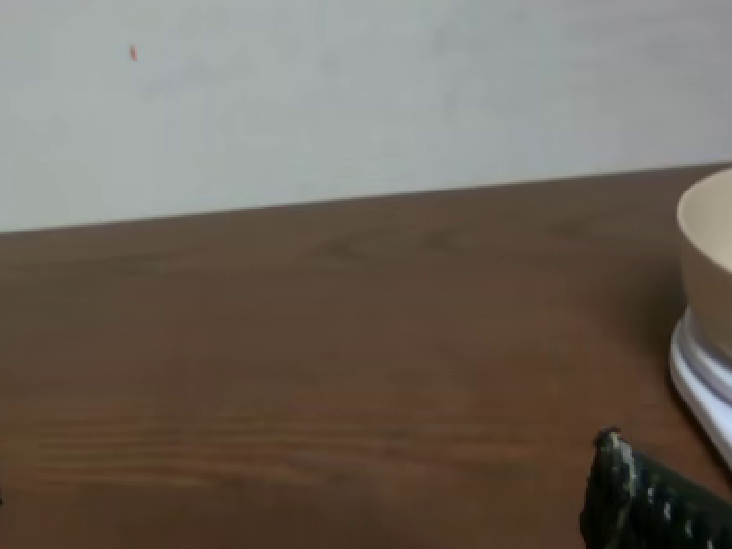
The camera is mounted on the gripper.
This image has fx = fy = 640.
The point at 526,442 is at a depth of 14.1 inches.
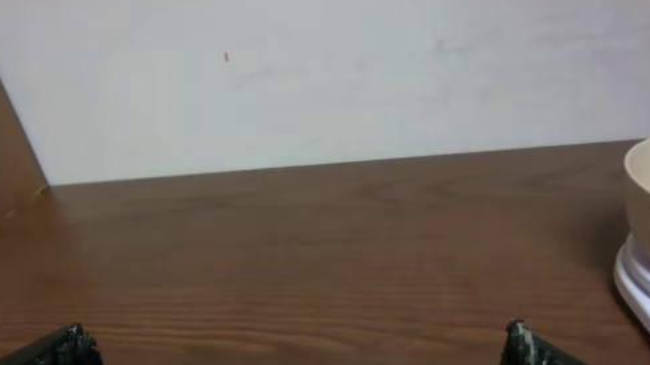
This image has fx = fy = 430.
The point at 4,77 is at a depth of 23.7 inches.
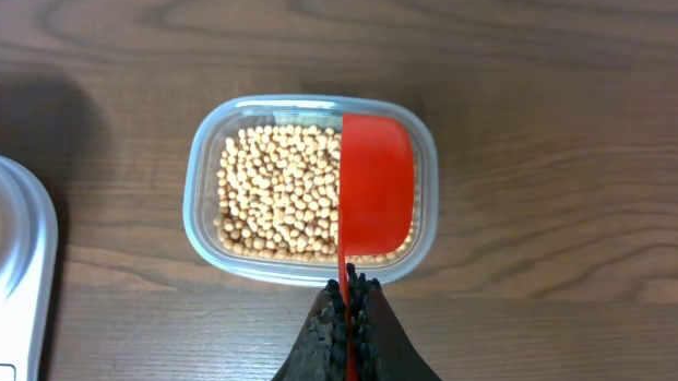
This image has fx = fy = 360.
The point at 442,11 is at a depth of 12.5 inches.
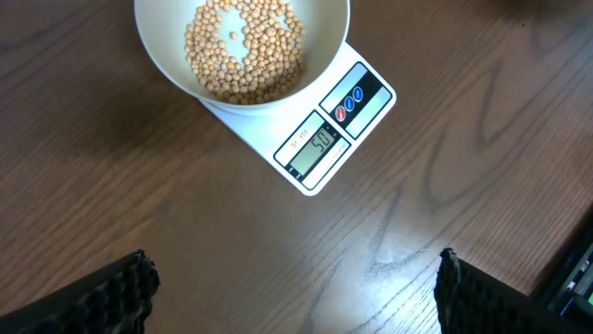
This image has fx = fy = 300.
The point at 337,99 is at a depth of 12.6 inches.
